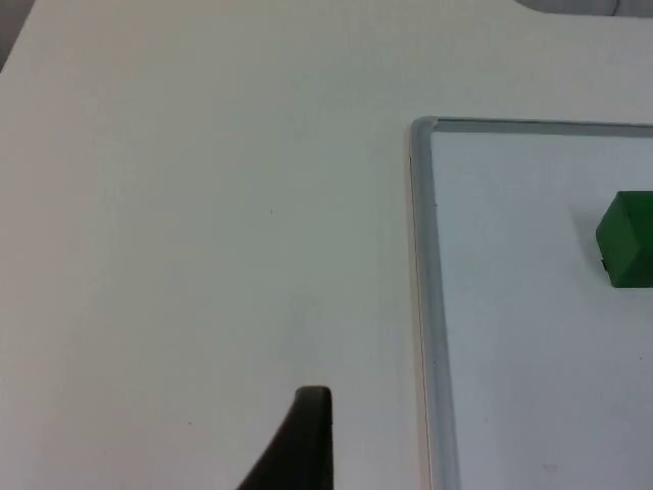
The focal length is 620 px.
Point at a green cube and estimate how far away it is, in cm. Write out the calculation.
Pixel: (628, 239)
Edges: (624, 191), (624, 287)
Apparent size = 287 − 191 = 96 px
Actual size ≈ 6.7 cm
Distance = focal length × actual size / apparent size = 620 × 6.7 / 96 = 43.3 cm
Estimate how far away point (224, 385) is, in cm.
40.0
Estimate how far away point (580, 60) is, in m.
0.599
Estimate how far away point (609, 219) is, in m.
0.449
